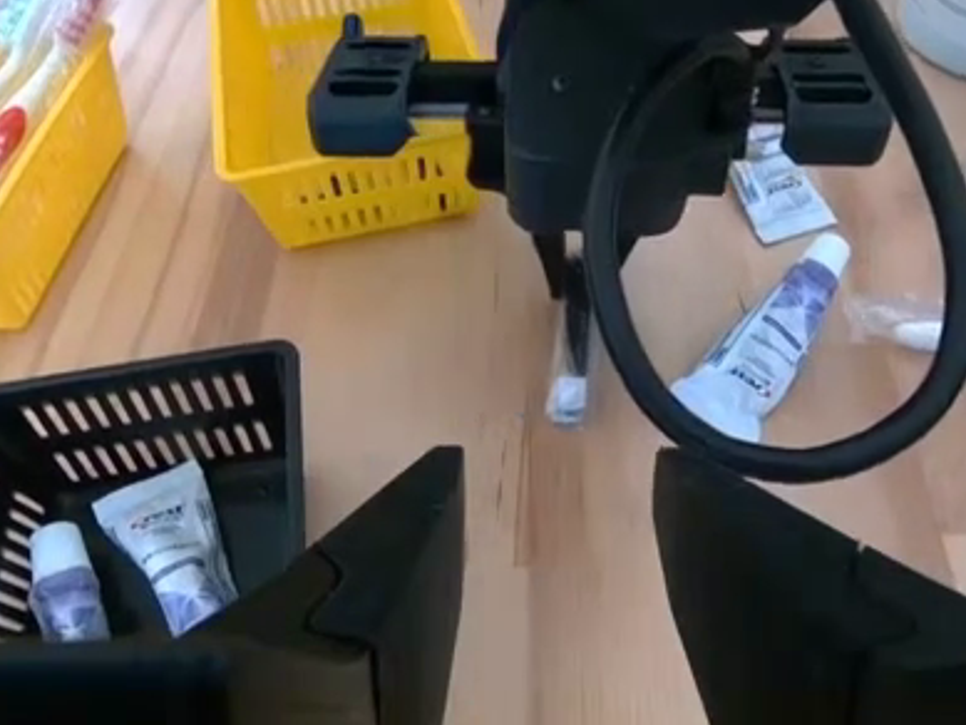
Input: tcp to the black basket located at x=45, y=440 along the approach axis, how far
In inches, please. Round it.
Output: 6 inches
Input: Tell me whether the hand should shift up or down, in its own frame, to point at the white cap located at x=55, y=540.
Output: Down
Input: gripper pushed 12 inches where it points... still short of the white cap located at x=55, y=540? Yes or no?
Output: No
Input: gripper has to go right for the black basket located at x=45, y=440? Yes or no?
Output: No
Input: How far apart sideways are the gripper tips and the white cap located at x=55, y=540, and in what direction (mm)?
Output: Left: 149 millimeters
